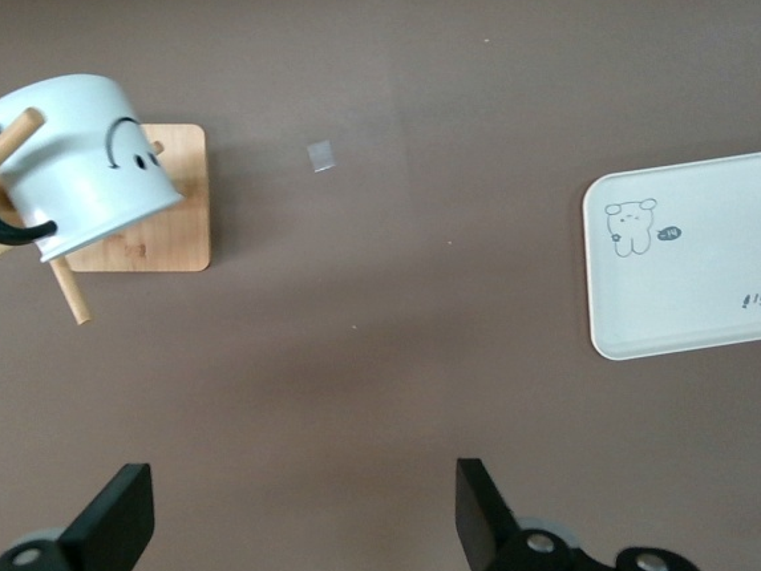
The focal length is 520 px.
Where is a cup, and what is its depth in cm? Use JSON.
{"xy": [86, 178], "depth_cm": 28.2}
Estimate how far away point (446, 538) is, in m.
0.650
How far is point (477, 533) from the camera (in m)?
0.127
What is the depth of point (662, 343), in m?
0.610
